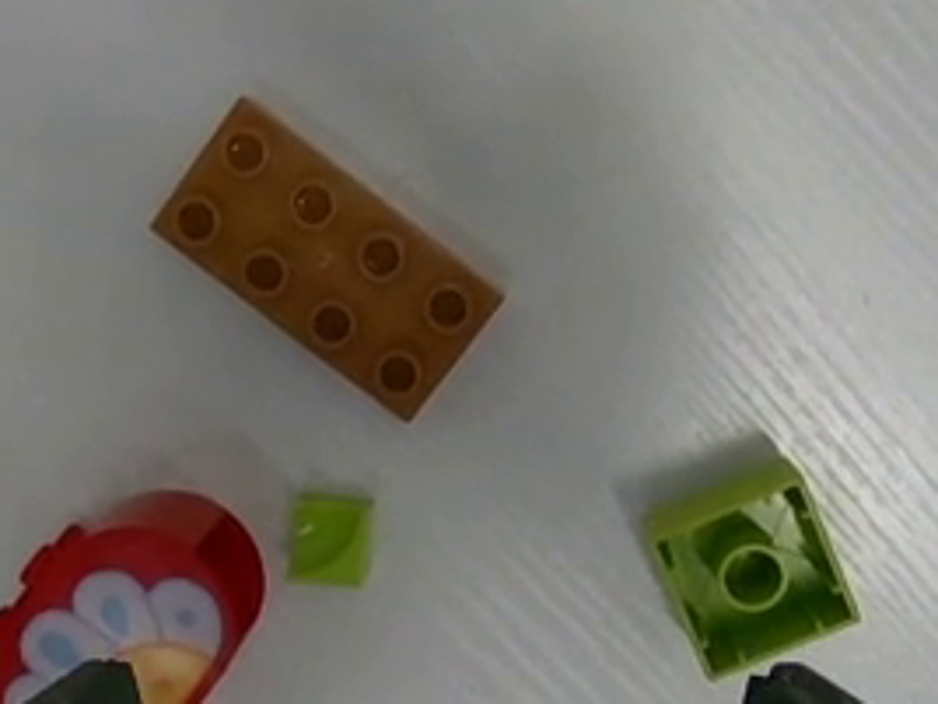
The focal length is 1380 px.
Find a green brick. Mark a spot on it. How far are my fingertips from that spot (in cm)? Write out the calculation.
Where the fingertips would meet: pixel (437, 697), depth ≈ 14.9 cm
Green brick: pixel (743, 558), depth ≈ 27.3 cm
Forward = object depth − fingertip depth = 27.3 − 14.9 = 12.4 cm
Right of the fingertips ≈ 5.8 cm
Down from the fingertips ≈ -0.9 cm
Distance = √(forward² + right² + down²) = √(12.4² + 5.8² + (-0.9)²) = 13.7 cm
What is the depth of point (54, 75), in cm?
26.9
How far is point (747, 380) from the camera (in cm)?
27.5
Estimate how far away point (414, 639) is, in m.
0.29
